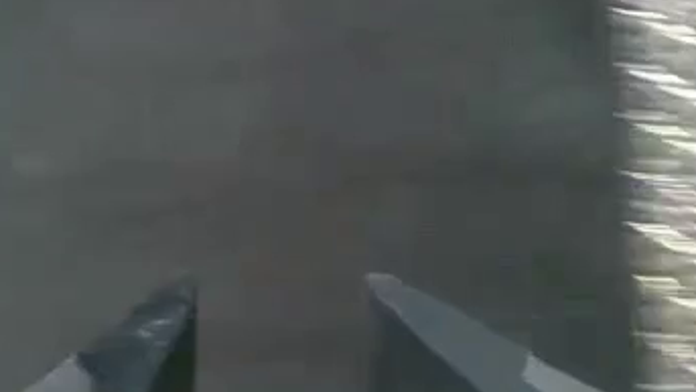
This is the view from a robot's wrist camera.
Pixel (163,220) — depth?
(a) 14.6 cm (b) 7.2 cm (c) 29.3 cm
a
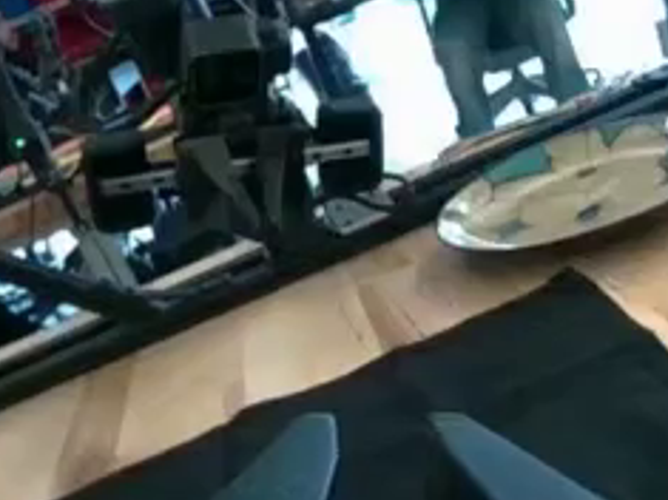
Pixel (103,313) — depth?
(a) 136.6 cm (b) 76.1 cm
b
